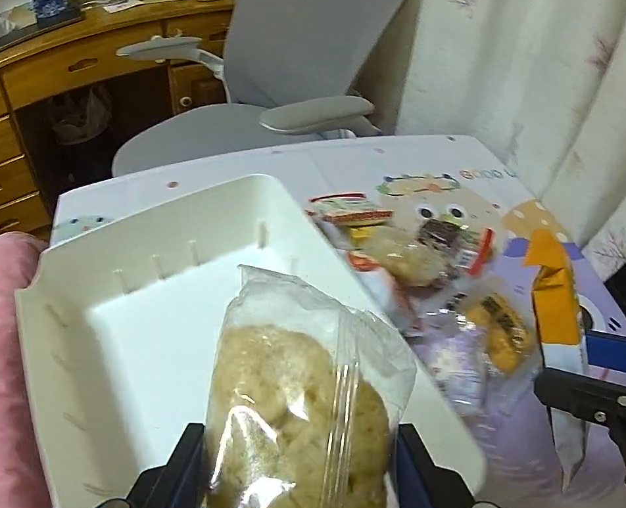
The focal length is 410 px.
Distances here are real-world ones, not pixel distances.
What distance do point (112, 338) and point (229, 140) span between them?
0.681 meters

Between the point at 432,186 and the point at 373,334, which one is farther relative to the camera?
the point at 432,186

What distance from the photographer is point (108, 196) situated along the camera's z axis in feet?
1.550

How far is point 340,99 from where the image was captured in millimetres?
663

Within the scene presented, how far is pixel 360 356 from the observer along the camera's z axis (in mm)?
103

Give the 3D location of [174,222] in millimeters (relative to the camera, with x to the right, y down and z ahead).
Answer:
(-123, -31, 350)

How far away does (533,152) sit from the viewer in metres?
0.549

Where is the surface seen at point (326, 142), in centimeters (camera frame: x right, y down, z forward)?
(2.0, -16.4, 58.1)

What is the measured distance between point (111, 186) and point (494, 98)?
1.986ft

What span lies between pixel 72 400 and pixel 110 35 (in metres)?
1.044

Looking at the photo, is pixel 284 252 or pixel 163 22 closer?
pixel 284 252

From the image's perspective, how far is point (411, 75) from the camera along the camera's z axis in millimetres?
680

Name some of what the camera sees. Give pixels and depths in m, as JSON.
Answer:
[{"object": "grey office chair", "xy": [298, 38], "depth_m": 0.807}, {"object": "white plastic tray", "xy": [140, 307], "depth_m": 0.359}, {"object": "wooden desk", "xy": [48, 77], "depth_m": 0.899}]

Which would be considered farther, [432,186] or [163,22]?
[163,22]

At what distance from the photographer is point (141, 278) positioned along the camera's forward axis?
0.368 meters

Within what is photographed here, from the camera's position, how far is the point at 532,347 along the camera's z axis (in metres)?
0.327

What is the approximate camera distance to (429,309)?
353mm

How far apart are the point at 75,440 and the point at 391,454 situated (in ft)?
0.844
